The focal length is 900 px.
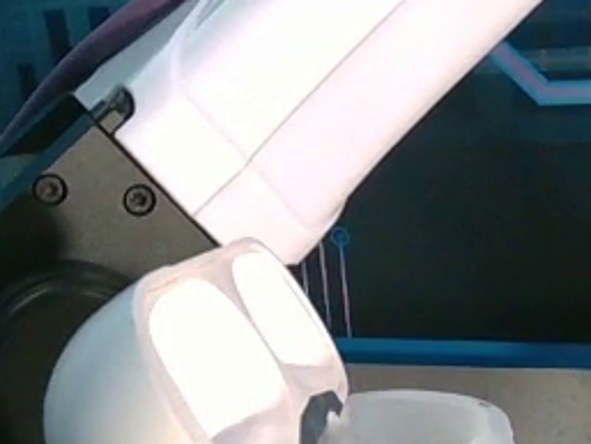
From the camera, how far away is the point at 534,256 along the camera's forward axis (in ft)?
2.41

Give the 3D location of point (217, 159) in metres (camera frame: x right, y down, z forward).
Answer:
(-0.016, -0.013, 0.192)

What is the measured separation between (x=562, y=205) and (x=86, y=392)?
27.29 inches

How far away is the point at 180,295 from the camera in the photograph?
75mm

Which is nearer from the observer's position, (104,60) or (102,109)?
(102,109)

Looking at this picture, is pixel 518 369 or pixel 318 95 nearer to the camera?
pixel 318 95

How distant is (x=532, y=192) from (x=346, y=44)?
55.0 centimetres

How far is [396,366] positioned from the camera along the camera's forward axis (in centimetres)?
72.8

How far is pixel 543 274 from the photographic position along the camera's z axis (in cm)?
73.6

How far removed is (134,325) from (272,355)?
0.073ft

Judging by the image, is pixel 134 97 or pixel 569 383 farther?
pixel 569 383

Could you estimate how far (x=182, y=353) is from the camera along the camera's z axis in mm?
69

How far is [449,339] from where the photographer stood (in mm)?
781

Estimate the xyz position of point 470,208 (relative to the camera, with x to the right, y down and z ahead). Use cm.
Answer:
(14.7, -1.1, 74.1)

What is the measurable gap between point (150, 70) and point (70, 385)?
137 mm

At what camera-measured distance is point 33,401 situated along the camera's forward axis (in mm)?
173

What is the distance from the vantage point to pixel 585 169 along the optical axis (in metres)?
0.70

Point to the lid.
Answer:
[189,401]
